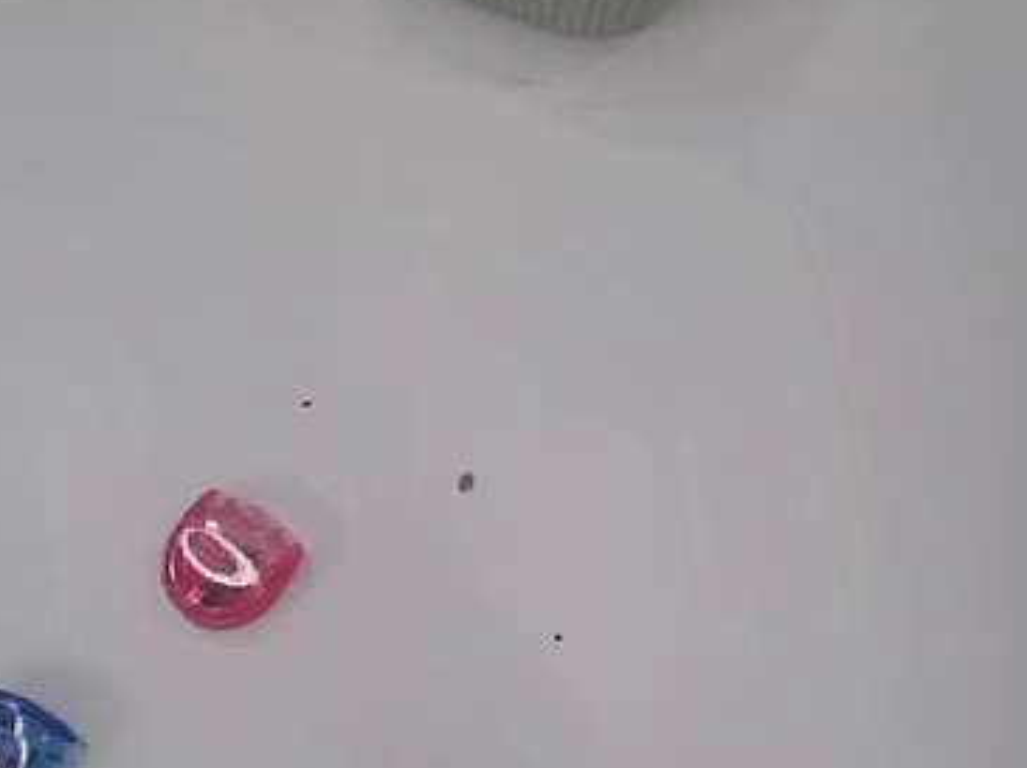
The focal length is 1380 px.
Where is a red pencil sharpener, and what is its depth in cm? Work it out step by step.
Location: (232, 552)
Endpoints: (186, 616), (264, 513)
Span in the image = √((264 − 186)² + (616 − 513)²) = 129 px
True span ≈ 4.0 cm
Depth = focal length × true span / span in the image = 1380 × 4.0 / 129 = 42.8 cm
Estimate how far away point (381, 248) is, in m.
0.465
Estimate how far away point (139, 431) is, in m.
0.449
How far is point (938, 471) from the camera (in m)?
0.453
